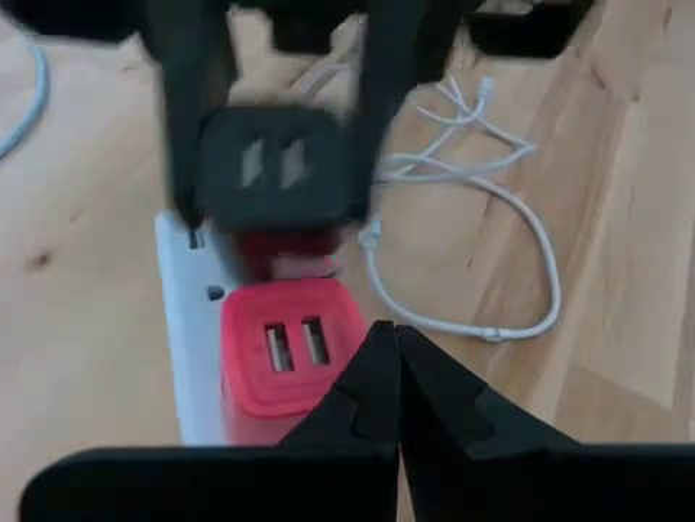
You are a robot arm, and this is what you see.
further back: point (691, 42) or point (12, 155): point (691, 42)
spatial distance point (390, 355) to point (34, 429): 14.9 cm
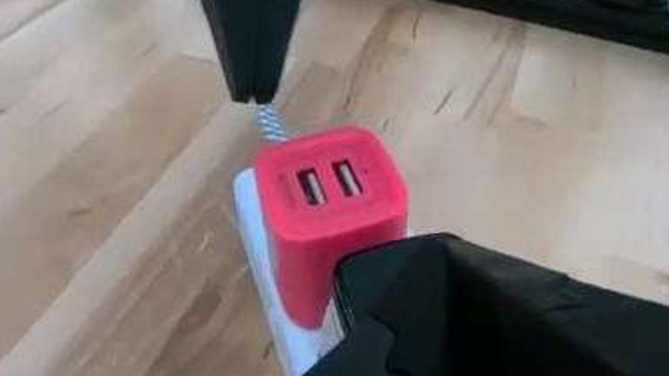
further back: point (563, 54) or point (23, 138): point (563, 54)
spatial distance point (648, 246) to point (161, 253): 18.3 cm
